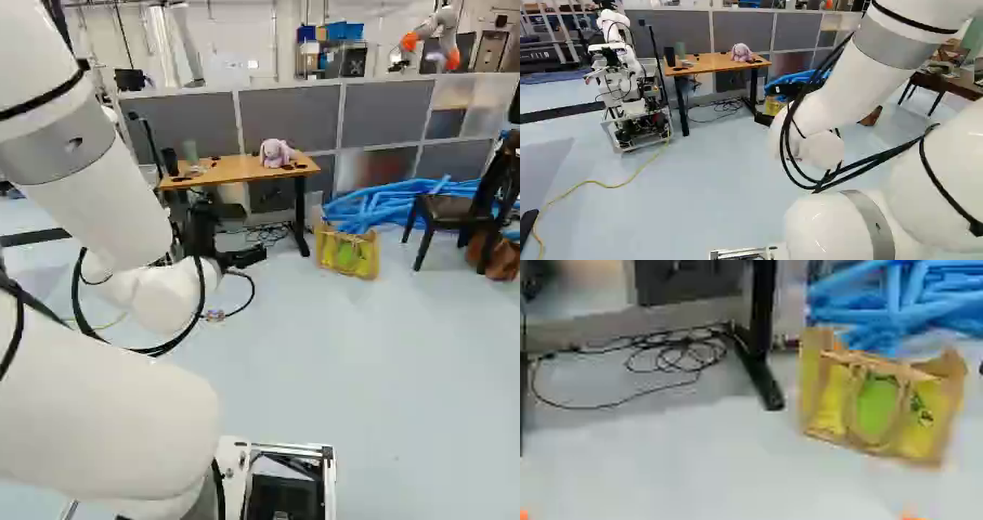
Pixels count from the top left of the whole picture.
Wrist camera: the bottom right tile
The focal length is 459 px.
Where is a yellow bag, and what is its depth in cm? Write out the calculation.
Pixel: (884, 402)
Opposite edges: (797, 383), (960, 411)
Apparent size = √((960 − 797)² + (411 − 383)²) = 165 px
Actual size ≈ 47.6 cm
Depth = focal length × actual size ÷ apparent size = 459 × 47.6 ÷ 165 = 132.4 cm
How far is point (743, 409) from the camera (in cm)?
161.1
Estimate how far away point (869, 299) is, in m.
2.010
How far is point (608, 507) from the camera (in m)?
1.279
